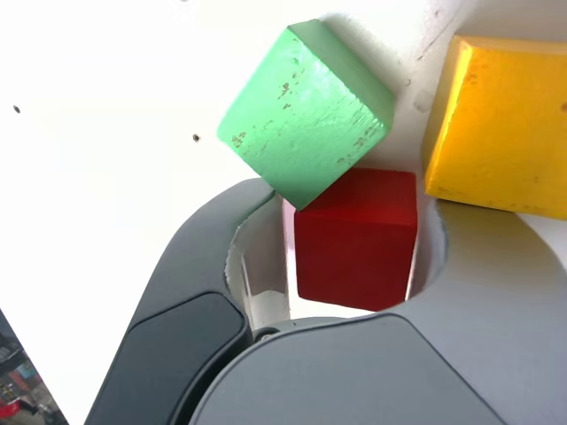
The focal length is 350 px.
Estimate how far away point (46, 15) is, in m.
0.15
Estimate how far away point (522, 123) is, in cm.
8.0
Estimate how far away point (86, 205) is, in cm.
20.9
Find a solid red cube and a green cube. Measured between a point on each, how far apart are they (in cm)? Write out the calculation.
Solid red cube: pixel (357, 230), depth ~ 10.7 cm
Green cube: pixel (312, 110), depth ~ 9.3 cm
Gap across the image ~ 3.6 cm
Depth gap = 10.7 - 9.3 = 1.4 cm
Distance = sqrt(gap across the image**2 + depth gap**2) = sqrt(3.6**2 + 1.4**2) = 3.9 cm
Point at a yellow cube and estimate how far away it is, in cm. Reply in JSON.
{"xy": [494, 152], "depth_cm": 8.5}
